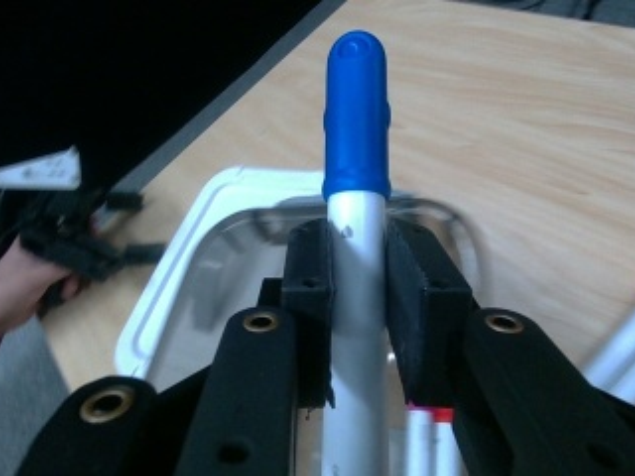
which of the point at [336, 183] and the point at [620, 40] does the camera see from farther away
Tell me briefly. I think the point at [620, 40].
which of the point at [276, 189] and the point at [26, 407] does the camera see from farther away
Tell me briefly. I think the point at [26, 407].
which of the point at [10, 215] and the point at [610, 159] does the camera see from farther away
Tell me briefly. I think the point at [10, 215].
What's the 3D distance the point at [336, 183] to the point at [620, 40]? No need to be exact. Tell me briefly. About 441 millimeters.
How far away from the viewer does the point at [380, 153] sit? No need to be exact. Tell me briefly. It's 109 millimeters away.
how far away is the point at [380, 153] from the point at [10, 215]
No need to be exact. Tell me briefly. About 437 millimeters apart.
